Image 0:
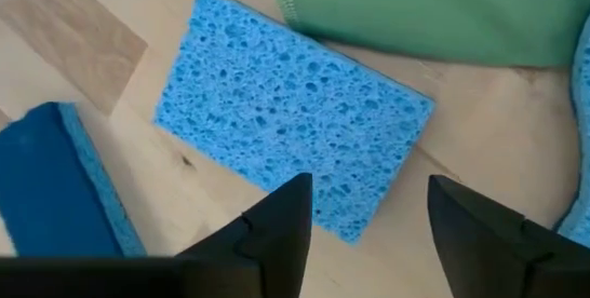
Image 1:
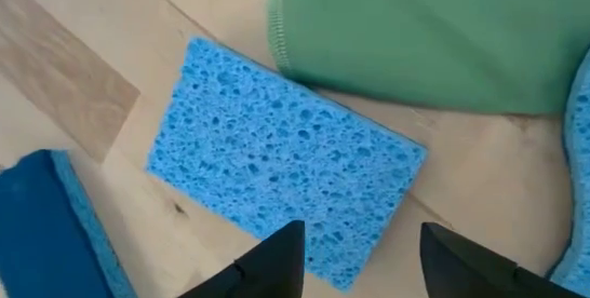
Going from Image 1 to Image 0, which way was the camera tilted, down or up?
Down.
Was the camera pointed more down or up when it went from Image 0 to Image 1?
Up.
